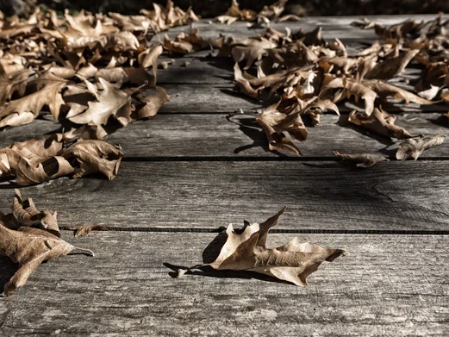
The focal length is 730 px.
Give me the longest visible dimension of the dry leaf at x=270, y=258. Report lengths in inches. Roughly 7.1 inches.
